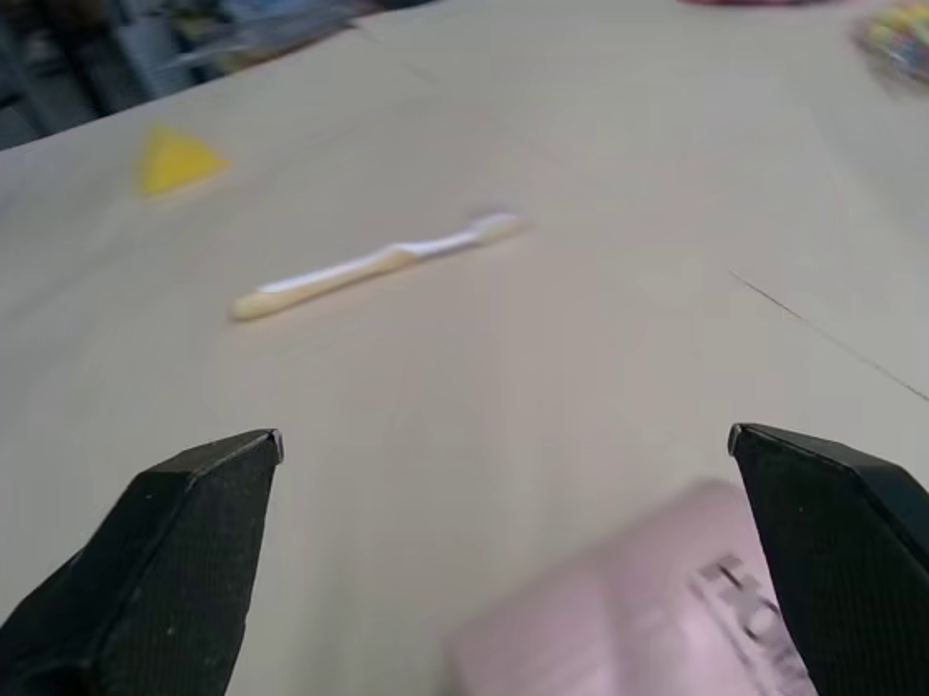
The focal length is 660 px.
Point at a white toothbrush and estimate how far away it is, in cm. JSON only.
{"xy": [275, 298], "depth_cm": 37.9}
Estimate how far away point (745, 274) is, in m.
0.353
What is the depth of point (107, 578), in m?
0.061
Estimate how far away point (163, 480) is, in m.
0.074
